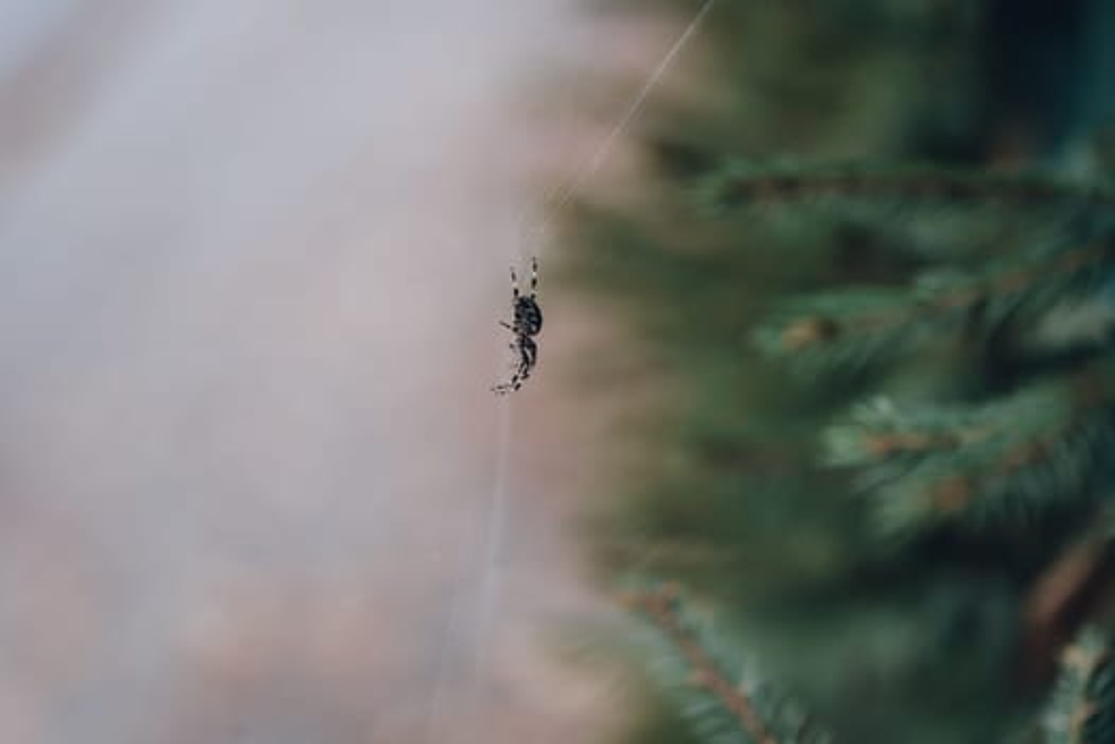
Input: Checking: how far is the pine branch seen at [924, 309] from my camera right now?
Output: 0.342 m
